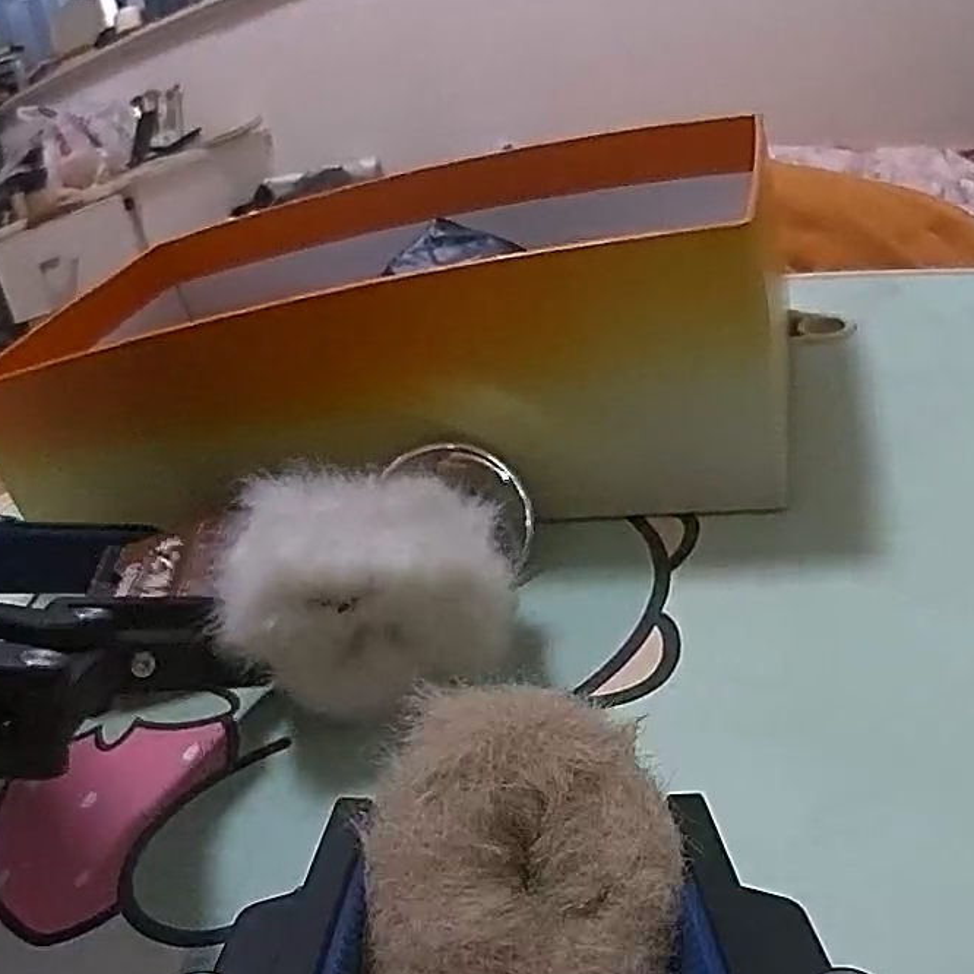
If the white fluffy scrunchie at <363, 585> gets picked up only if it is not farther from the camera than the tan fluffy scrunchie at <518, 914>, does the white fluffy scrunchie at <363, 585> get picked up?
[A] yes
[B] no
B
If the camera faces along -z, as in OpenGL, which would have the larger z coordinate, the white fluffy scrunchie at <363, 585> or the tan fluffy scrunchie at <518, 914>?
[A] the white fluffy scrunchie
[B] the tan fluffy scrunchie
B
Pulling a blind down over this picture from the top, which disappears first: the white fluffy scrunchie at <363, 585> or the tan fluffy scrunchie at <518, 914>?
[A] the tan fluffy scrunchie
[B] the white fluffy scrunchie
B
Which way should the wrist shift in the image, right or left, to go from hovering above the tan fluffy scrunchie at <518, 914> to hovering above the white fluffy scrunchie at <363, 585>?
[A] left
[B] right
A
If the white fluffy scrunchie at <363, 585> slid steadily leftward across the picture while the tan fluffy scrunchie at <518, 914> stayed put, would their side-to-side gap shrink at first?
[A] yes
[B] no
B
